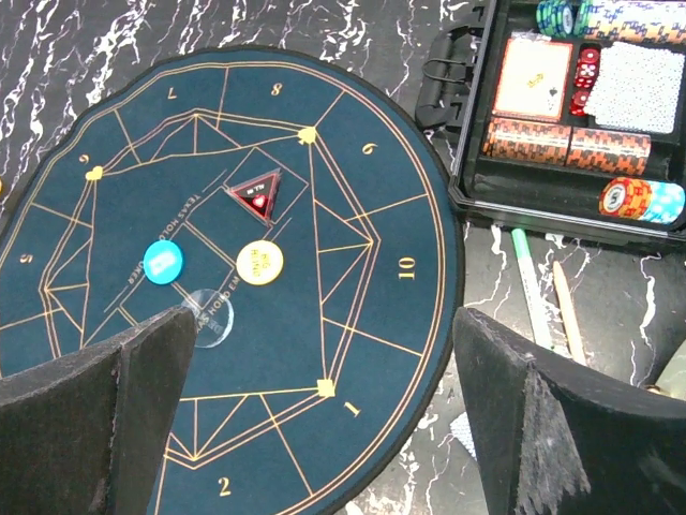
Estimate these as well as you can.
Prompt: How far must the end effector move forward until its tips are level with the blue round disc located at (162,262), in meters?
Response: 0.260

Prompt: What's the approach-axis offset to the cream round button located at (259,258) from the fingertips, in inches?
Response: 9.7

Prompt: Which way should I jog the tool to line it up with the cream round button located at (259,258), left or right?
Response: left

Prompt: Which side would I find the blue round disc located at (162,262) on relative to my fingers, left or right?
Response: left

